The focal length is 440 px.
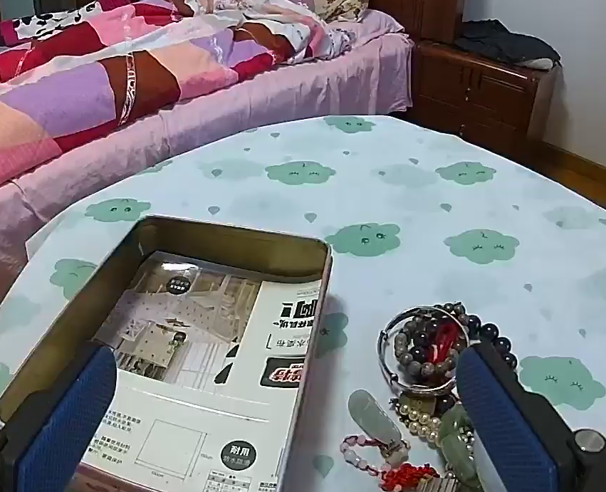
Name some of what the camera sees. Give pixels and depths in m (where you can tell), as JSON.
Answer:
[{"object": "white pearl strand", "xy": [416, 420]}, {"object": "printed paper sheet", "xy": [209, 374], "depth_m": 0.263}, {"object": "red knotted charm", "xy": [405, 477], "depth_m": 0.206}, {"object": "pale oblong pendant", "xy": [369, 409], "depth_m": 0.247}]

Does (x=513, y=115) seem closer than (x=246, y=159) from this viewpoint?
No

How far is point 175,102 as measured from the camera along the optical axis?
101.2 centimetres

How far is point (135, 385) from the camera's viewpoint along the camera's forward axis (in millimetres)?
249

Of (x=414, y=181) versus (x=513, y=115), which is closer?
(x=414, y=181)

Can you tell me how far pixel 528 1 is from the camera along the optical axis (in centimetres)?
147.4

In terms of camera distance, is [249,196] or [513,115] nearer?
[249,196]

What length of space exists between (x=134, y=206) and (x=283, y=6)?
4.294ft

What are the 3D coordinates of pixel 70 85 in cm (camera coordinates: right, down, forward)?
(-51.8, -35.5, 83.0)

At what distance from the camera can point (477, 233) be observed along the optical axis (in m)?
0.381

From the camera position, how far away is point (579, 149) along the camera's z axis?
1.660 meters

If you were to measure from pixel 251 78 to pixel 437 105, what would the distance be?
2.716 feet

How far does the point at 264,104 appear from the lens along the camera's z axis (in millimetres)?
1132

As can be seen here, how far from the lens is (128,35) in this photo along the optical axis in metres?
1.130

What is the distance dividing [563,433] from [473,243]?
31.9cm

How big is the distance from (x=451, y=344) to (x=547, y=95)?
1658 mm

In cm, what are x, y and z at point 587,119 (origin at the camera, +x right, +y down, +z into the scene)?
(125.3, -53.2, 156.4)

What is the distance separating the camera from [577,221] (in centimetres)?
38.7
